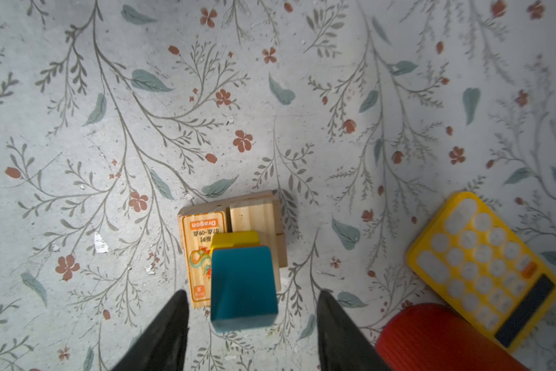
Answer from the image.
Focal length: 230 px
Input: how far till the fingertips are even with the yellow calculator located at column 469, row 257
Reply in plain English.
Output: The remaining forward travel before the fingers are even with the yellow calculator is 3.7 inches.
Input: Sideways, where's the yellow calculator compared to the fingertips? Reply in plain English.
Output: The horizontal offset in the image from the tool tip to the yellow calculator is 7.9 inches to the right.
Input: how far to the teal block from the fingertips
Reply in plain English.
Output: Measured at the fingertips, my distance to the teal block is 0.6 inches.
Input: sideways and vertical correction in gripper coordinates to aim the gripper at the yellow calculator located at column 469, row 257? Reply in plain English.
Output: To line the gripper up with the yellow calculator located at column 469, row 257 in its own frame, it should move 7.9 inches to the right and 2.9 inches down.
